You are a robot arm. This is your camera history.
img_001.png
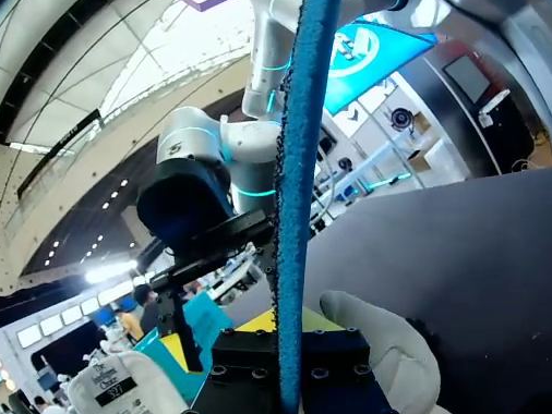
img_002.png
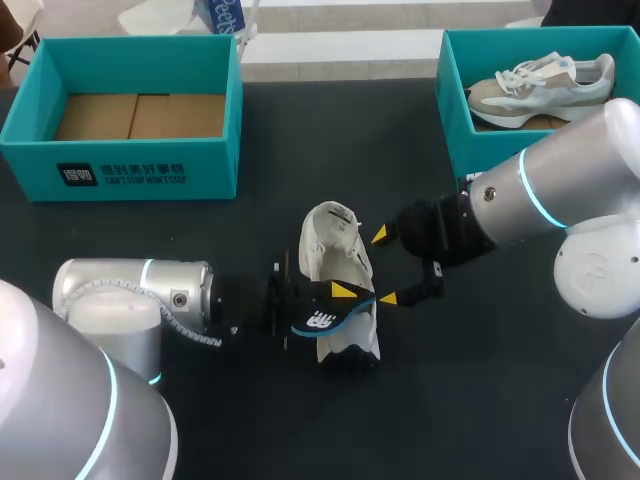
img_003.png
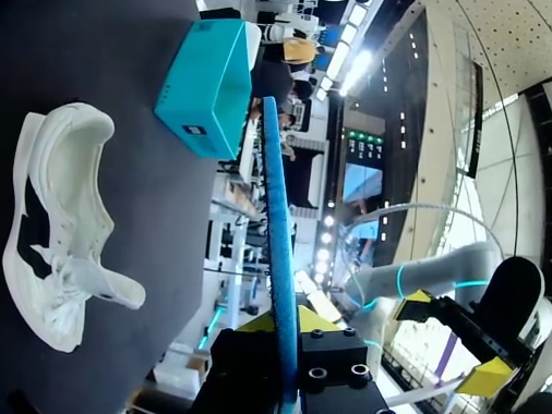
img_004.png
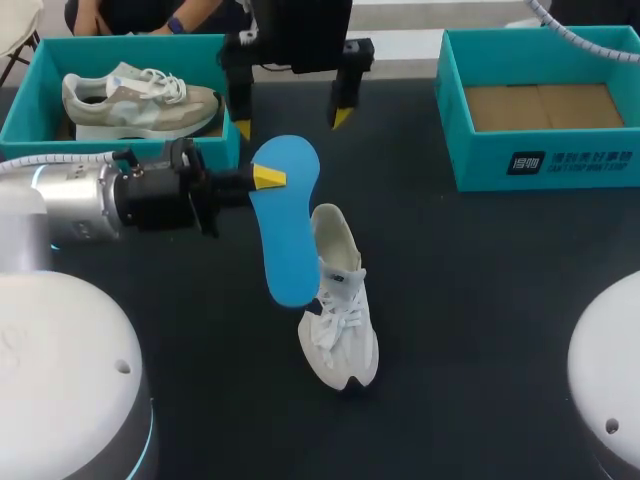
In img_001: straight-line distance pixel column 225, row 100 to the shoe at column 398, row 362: 6425 mm.
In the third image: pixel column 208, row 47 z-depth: 427 mm.
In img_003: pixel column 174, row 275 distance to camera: 662 mm.
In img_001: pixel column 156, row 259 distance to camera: 5911 mm.
